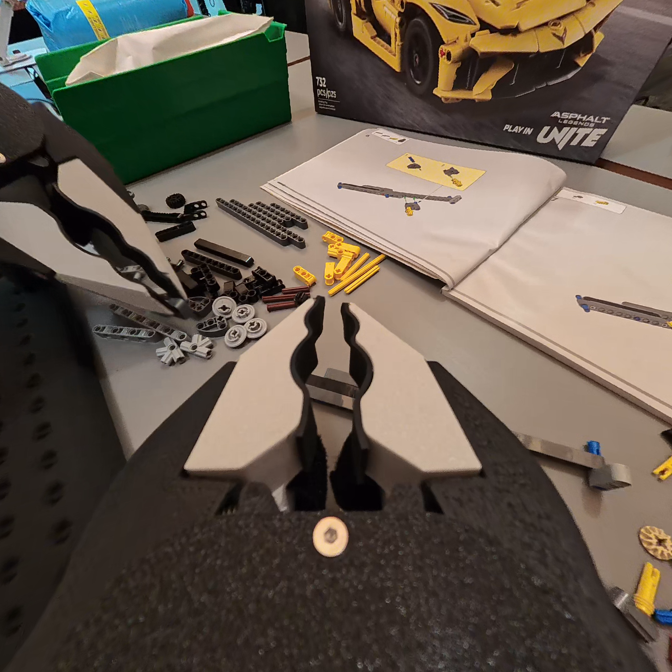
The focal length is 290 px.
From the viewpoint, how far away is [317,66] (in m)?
0.41

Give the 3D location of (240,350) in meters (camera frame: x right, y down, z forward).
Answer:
(-0.071, 0.011, 0.219)

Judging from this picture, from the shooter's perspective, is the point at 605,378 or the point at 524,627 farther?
the point at 605,378

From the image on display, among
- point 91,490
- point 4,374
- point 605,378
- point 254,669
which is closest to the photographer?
point 254,669

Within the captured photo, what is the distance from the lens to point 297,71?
588 mm

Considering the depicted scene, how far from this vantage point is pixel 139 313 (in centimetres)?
24.9

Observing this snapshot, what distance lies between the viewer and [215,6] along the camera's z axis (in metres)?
3.11

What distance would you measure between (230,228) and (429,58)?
0.973 ft

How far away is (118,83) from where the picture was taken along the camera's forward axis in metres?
0.31

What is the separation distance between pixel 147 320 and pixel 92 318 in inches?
2.33

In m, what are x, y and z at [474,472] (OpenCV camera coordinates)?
(0.030, 0.030, 0.064)

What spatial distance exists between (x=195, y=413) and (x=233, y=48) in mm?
461

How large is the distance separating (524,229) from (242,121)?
39.5cm

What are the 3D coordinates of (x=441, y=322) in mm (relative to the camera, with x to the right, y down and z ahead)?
(79, -10, 218)

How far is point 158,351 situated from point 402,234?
0.22 meters

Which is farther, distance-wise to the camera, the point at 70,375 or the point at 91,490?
the point at 70,375

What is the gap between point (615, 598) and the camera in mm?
124

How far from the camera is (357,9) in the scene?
338mm

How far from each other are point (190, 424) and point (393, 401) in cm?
5.4

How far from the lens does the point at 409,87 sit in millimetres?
361

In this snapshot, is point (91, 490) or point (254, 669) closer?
point (254, 669)

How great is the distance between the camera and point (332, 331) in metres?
0.22

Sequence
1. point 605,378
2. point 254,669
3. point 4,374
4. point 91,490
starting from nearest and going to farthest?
point 254,669, point 91,490, point 605,378, point 4,374
